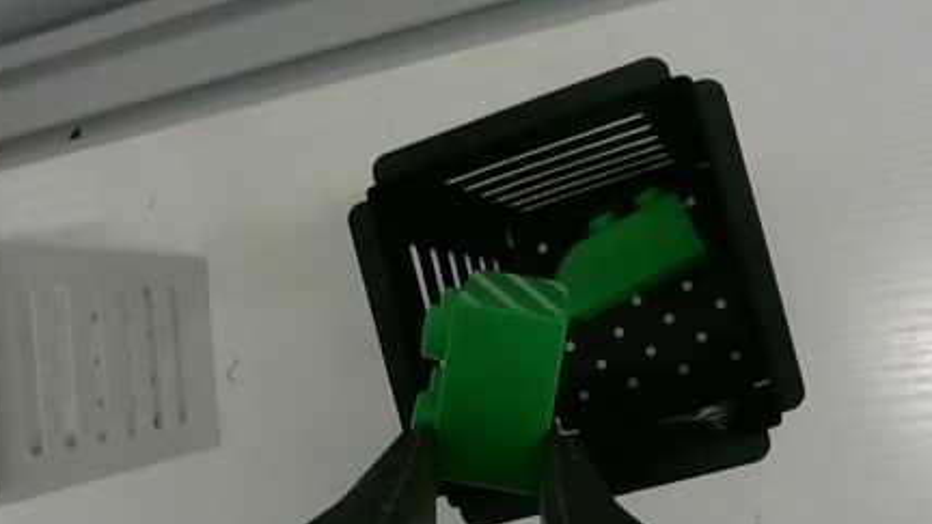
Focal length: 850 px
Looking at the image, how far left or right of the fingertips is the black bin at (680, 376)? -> right by 5.7 cm
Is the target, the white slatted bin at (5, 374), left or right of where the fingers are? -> left
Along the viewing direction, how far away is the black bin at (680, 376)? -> 27.4 cm
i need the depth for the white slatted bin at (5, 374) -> 23.2 cm
